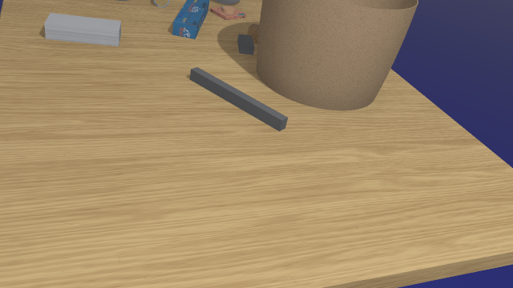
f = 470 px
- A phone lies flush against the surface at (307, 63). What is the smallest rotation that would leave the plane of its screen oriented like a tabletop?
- 85 degrees.
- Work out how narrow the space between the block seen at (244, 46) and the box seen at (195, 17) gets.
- 8.2 centimetres.
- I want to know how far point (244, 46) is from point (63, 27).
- 32.3 centimetres.
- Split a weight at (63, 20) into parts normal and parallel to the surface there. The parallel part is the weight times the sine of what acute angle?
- 0 degrees.
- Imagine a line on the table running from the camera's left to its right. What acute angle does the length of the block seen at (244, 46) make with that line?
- 84 degrees.
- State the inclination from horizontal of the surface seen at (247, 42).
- 0 degrees.
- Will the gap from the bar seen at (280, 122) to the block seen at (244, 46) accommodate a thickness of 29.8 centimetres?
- No.
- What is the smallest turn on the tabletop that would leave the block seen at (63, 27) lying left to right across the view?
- 9 degrees.
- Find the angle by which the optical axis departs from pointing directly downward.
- 57 degrees.
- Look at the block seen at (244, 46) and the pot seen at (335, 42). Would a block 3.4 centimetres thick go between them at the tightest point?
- No.
